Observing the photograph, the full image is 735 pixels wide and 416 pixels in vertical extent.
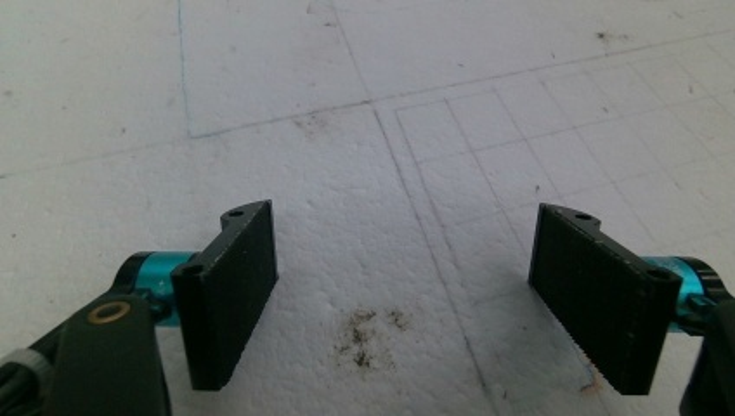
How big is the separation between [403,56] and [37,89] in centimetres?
13.7

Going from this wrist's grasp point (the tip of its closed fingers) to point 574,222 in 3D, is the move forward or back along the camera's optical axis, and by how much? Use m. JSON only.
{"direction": "back", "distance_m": 0.036}

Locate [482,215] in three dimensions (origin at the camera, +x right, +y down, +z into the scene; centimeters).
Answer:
(3.5, 0.2, 11.4)

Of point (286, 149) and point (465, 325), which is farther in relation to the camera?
point (286, 149)

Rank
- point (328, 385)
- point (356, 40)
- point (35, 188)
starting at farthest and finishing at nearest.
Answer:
point (356, 40), point (35, 188), point (328, 385)

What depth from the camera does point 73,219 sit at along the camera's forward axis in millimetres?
111

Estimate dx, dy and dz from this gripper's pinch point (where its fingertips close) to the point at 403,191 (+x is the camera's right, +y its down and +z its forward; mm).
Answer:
(1, -13, 4)

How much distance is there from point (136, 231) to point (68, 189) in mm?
29

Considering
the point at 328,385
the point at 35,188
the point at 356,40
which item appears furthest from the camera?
the point at 356,40

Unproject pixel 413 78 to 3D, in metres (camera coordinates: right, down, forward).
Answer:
(0.017, -0.049, 0.143)

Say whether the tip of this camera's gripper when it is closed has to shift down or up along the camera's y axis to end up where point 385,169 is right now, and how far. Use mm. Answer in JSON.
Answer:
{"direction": "up", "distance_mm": 20}

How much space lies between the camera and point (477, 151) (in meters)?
0.13

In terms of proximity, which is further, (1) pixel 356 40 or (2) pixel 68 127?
(1) pixel 356 40

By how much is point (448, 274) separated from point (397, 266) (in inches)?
0.55

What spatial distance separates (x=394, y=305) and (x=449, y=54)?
10.4 centimetres

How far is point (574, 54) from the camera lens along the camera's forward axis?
0.15 metres

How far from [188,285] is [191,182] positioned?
2.55 inches

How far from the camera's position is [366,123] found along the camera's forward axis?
131 millimetres

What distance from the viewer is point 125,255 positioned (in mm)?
105

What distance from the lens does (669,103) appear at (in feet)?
0.46

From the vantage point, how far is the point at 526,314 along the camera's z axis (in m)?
0.10

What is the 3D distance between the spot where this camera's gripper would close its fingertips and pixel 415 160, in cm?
2.6

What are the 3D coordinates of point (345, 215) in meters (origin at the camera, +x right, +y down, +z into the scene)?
(-0.007, 0.002, 0.113)

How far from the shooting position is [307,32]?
15.6 cm

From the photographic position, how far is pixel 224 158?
0.403 feet

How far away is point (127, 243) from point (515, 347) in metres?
0.11

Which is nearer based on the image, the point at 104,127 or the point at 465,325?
the point at 465,325
